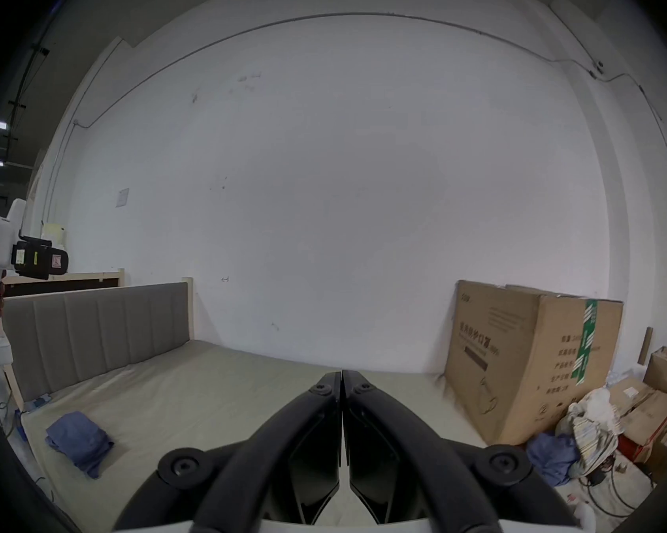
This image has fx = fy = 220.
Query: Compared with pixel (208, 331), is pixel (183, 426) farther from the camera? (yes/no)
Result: No
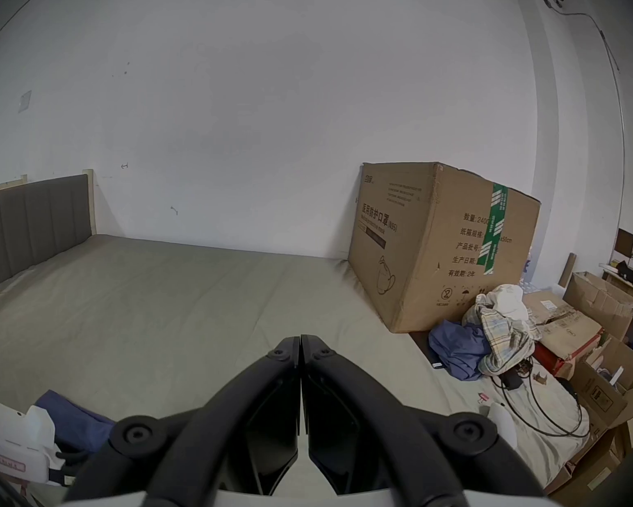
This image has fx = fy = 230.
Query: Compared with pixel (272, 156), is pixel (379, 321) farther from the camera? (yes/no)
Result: No
